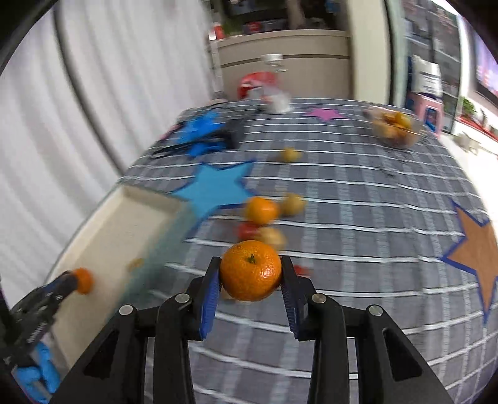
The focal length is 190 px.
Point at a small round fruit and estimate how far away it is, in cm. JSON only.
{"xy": [246, 230], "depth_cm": 20.0}
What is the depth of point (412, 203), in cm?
19.3
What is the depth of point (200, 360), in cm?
13.2
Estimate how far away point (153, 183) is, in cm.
33.5
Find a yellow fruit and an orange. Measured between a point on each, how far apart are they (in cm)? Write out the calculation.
Yellow fruit: pixel (293, 204), depth ≈ 21.2 cm
Orange: pixel (251, 265), depth ≈ 9.8 cm
Gap in the image plane ≈ 6.0 cm
Depth gap = 21.2 - 9.8 = 11.4 cm
Total distance = sqrt(gap in the image plane^2 + depth gap^2) = sqrt(6.0^2 + 11.4^2) = 12.9 cm
